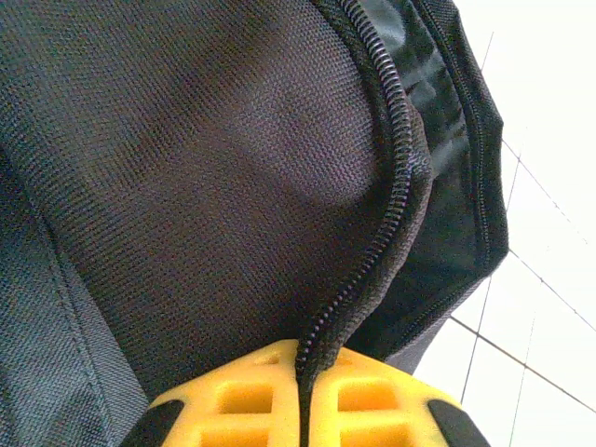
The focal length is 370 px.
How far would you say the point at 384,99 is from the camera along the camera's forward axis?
0.322 feet

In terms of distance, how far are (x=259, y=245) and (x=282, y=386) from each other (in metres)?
0.041

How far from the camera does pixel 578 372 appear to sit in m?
0.466

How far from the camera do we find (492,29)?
386 millimetres

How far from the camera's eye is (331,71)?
10.2 centimetres

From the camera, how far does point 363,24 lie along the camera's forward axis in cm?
10.0

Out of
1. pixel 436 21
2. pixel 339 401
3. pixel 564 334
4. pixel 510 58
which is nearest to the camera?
pixel 339 401

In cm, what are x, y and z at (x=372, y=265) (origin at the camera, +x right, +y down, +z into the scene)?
(1.7, 0.9, 8.1)

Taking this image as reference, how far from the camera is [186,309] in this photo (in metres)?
0.097

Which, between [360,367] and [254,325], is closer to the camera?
[360,367]

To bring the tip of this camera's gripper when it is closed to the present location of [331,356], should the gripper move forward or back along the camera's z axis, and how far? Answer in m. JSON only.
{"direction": "back", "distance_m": 0.019}

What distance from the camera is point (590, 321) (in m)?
0.494

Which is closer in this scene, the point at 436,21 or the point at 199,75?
the point at 199,75

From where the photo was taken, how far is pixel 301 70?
0.102m

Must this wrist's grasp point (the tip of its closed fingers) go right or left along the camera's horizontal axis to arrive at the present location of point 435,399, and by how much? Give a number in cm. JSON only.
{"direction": "right", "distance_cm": 2.3}

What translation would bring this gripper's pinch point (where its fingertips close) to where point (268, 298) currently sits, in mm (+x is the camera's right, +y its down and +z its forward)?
(-9, -15, 6)

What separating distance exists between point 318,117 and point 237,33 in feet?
0.108

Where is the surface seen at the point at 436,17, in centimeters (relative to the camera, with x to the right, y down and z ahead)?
(5.5, -8.2, 14.3)

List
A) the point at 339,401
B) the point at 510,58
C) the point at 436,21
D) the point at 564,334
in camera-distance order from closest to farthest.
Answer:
1. the point at 339,401
2. the point at 436,21
3. the point at 510,58
4. the point at 564,334

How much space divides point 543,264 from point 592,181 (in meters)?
0.197

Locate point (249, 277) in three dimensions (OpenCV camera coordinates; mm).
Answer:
(-13, 14, 99)

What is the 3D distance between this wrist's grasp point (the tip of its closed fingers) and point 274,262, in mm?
26

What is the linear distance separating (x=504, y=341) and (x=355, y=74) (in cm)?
36.8

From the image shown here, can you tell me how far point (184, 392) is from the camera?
67 mm

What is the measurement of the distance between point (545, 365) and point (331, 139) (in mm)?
457

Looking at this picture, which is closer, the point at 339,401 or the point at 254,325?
the point at 339,401

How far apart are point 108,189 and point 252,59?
52 millimetres
